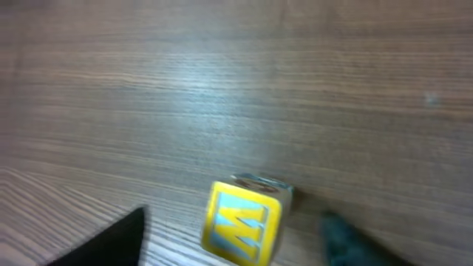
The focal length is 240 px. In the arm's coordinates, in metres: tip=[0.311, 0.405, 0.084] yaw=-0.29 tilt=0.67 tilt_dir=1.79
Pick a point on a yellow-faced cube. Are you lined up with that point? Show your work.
Yellow-faced cube: at (250, 198)
Where the gripper would land if lowered straight down: (236, 218)
Gap right in the picture: about 0.006 m
Gap up in the picture: about 0.008 m
Picture right, in the arm's axes = (cos(yaw), sin(yaw)) = (cos(-0.29), sin(-0.29)) = (0.958, -0.286)
Picture up, in the arm's axes = (-sin(yaw), cos(yaw)) = (0.286, 0.958)
Move = gap right * picture right + gap up * picture up = 0.006 * (0.958, -0.286) + 0.008 * (0.286, 0.958) = (0.008, 0.006) m
Goal = tip + move = (0.311, 0.405) + (0.008, 0.006) = (0.319, 0.411) m
Length of the move = sqrt(0.008^2 + 0.006^2) = 0.010 m
Lined up (within 0.02 m)? 0.010 < 0.02, so yes
